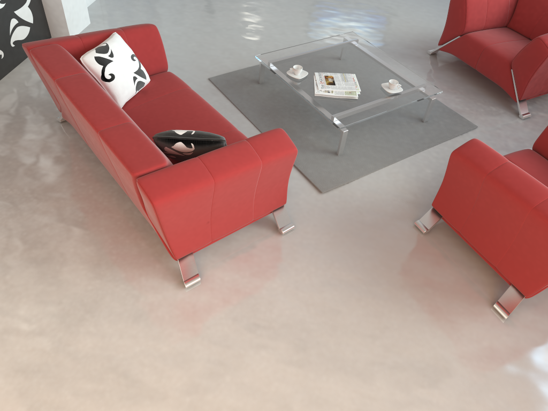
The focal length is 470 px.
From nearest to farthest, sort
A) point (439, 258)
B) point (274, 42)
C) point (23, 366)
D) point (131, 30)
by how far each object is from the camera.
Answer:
point (23, 366) < point (439, 258) < point (131, 30) < point (274, 42)

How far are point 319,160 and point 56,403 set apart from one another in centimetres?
231

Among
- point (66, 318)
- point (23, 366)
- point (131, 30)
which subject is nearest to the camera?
point (23, 366)

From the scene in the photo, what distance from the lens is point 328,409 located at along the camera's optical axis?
230 centimetres

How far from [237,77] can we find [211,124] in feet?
4.33

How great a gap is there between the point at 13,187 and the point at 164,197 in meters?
1.53

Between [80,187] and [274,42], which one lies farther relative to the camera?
[274,42]

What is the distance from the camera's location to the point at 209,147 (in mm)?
2577

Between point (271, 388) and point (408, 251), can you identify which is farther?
point (408, 251)

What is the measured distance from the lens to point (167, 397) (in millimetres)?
2277

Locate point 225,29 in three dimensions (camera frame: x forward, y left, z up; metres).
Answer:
(4.99, 0.51, 1.85)

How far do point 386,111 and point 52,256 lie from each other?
8.31 feet

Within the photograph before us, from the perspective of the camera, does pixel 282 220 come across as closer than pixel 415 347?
No

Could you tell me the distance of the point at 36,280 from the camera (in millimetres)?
2674

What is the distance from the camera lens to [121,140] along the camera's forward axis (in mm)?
2443

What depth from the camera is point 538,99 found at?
4.50 metres

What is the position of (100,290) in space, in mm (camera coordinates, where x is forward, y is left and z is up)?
(2663, 974, -476)

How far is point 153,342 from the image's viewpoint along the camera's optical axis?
97.3 inches

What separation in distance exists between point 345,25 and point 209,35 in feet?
5.05

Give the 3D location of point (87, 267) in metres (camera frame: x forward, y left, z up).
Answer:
(2.76, 1.09, -0.36)

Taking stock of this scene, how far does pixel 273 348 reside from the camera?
250cm

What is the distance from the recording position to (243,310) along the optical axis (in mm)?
2644

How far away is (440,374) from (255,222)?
1.41 metres
